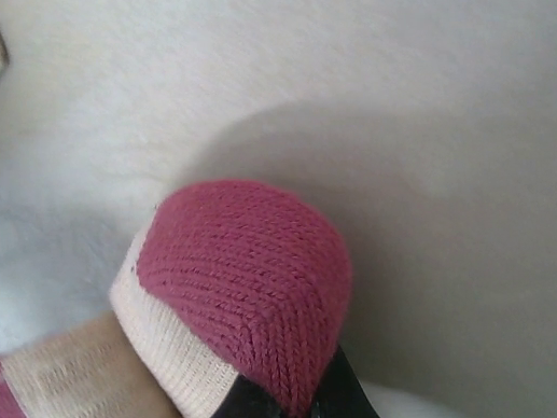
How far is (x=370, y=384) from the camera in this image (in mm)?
94

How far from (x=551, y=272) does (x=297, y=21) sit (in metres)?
0.06

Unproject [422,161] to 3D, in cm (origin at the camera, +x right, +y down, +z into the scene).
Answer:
(2.4, -0.8, 6.9)

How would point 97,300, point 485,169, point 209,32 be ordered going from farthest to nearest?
1. point 97,300
2. point 209,32
3. point 485,169

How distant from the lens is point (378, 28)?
66 millimetres

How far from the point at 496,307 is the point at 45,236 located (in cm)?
16.8

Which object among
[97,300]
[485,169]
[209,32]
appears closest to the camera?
[485,169]

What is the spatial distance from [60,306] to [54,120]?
0.304 ft

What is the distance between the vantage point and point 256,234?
73 mm

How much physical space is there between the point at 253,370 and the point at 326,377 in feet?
0.04

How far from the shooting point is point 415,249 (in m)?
0.08

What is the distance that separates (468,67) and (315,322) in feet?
0.15

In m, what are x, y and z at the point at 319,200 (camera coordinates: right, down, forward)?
(0.008, -0.002, 0.085)

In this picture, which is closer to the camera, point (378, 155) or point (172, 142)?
point (378, 155)

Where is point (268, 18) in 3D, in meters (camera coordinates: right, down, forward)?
(-0.002, -0.035, 0.078)

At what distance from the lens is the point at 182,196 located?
84mm

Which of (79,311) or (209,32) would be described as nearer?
(209,32)

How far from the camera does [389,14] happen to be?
0.06m

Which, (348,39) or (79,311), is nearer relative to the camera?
(348,39)

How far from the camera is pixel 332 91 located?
0.07m

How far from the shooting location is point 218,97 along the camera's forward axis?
0.09 metres

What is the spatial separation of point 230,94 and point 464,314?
63 millimetres

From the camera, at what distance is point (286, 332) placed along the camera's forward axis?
2.65 inches
